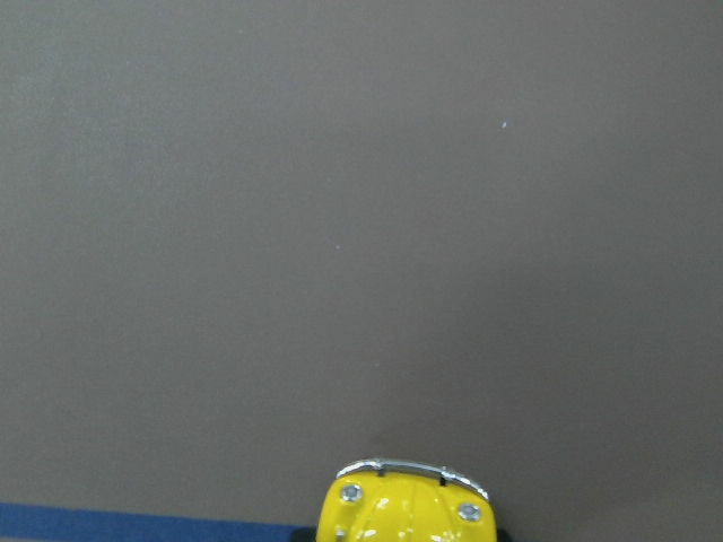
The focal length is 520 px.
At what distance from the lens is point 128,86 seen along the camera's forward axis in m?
0.19

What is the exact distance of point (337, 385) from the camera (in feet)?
0.55

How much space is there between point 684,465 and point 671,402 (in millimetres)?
19

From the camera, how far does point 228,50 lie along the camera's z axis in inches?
7.62

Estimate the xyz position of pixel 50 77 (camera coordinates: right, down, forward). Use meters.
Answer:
(-0.115, -0.072, 0.193)

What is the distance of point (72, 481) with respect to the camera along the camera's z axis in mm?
164

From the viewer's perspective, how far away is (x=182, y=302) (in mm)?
175

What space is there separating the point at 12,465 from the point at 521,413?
16.2 centimetres

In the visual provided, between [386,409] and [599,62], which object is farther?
[599,62]

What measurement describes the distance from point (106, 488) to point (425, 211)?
136 millimetres

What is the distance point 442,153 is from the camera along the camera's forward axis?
184 mm

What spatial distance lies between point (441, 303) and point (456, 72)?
0.09 metres

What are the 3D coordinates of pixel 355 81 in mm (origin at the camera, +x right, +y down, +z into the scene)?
(-2, -69, 190)

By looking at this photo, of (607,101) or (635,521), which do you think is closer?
(635,521)

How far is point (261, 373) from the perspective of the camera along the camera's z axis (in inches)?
6.69

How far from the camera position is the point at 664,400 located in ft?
0.55

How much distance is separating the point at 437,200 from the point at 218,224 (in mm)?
76

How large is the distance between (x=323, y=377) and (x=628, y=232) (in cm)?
11.3

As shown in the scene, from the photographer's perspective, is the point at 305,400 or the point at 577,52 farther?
the point at 577,52

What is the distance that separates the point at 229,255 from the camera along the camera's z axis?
178 mm

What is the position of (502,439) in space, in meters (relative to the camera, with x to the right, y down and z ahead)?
(0.044, 0.052, 0.165)
